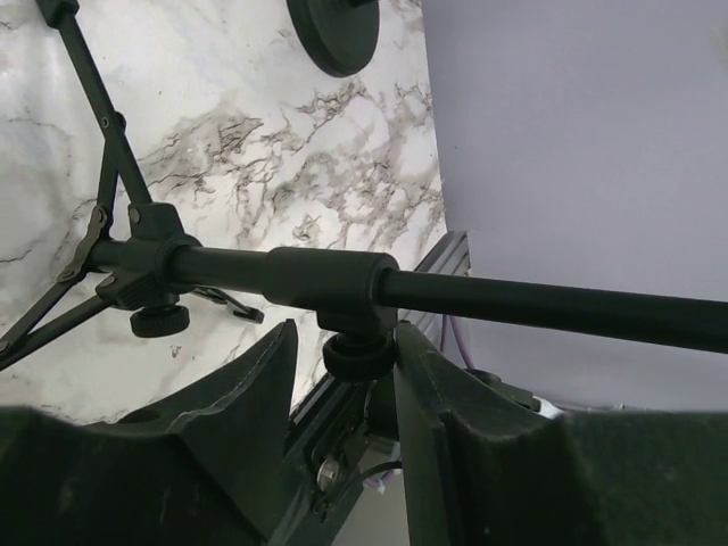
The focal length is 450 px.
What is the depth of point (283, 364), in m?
0.123
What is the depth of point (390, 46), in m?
0.433
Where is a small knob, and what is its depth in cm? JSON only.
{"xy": [171, 319], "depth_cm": 17.4}
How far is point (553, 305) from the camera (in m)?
0.097
